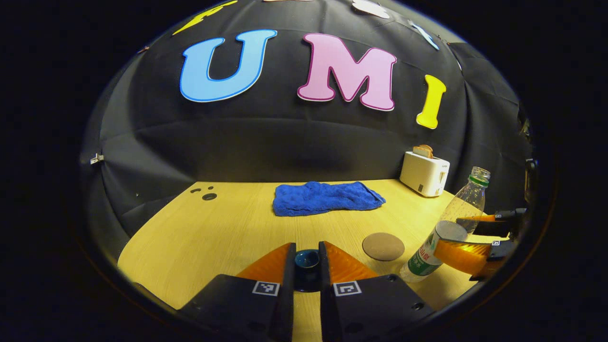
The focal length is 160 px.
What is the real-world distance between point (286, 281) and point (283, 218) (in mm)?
314

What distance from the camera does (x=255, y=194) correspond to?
0.50 meters

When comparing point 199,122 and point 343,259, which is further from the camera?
point 199,122

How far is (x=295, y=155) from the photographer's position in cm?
52.3

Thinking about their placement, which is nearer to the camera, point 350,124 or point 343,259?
point 343,259

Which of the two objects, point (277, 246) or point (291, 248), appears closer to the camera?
point (291, 248)

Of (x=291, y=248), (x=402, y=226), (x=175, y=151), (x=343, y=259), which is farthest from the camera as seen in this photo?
(x=175, y=151)

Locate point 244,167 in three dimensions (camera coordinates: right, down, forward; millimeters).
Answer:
(-220, -15, 528)

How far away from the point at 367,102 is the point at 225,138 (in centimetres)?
50.2

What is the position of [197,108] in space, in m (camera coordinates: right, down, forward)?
(-0.348, -0.235, 0.360)

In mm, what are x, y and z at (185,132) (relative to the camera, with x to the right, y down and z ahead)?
(-422, -157, 398)

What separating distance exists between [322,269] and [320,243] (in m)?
0.05

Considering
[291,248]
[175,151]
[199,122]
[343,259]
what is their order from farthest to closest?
[175,151] → [199,122] → [291,248] → [343,259]

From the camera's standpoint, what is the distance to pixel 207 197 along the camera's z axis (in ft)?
1.47

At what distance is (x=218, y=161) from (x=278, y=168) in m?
0.23

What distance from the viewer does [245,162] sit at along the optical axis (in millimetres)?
515

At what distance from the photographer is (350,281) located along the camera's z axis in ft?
0.22

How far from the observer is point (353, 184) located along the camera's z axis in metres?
0.53

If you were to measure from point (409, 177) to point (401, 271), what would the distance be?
1.675 feet

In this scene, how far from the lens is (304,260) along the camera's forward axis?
10.9cm

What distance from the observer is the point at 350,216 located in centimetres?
38.0

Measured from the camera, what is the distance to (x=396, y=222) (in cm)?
32.8

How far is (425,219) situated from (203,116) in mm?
782
